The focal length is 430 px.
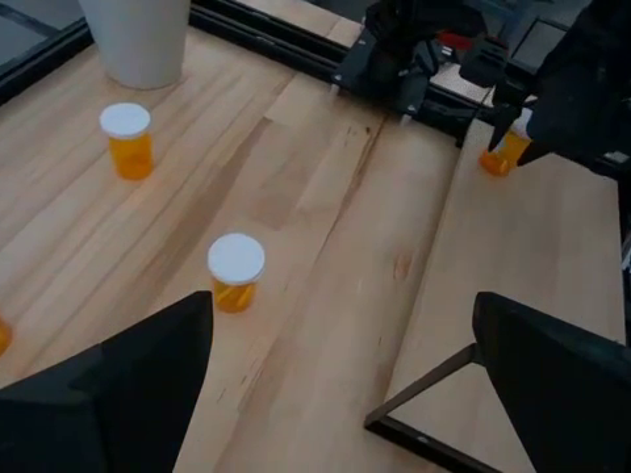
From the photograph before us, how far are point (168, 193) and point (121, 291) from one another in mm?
119

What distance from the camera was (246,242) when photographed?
35.3cm

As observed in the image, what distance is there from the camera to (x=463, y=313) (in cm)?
38.4

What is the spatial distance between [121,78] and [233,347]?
367 mm

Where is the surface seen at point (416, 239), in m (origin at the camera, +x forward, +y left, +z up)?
(0.478, -0.112, -0.004)

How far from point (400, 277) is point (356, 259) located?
49mm

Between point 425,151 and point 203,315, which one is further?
point 425,151

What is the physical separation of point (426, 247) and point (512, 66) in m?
0.197

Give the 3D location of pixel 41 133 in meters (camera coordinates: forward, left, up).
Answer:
(0.457, 0.298, 0.112)

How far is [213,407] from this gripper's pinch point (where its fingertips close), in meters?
0.271

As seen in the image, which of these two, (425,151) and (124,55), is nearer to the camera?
(124,55)

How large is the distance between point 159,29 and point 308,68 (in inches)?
8.62

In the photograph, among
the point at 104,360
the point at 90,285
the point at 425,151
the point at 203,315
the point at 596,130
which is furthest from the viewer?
the point at 425,151

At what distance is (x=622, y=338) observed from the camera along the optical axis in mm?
408

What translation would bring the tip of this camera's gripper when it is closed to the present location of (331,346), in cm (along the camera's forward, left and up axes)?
(27.7, -0.6, -8.0)

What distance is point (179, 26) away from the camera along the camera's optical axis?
0.486 metres

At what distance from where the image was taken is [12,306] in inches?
13.72

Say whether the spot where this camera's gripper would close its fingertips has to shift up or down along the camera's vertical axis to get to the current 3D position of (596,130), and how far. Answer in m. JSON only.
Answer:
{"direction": "up", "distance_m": 0.103}

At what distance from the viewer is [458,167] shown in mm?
498

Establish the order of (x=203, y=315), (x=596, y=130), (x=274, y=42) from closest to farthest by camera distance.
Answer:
(x=203, y=315), (x=596, y=130), (x=274, y=42)

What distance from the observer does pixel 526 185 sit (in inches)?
19.88

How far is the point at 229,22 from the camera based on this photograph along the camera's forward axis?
0.629 metres

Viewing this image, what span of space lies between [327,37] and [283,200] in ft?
1.123

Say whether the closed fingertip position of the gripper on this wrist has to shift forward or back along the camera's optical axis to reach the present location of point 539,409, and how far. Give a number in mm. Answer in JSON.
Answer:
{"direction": "back", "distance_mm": 28}

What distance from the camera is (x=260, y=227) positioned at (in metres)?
0.445

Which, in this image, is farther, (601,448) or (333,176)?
(333,176)

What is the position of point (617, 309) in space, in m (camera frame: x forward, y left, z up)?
(0.426, -0.304, -0.073)
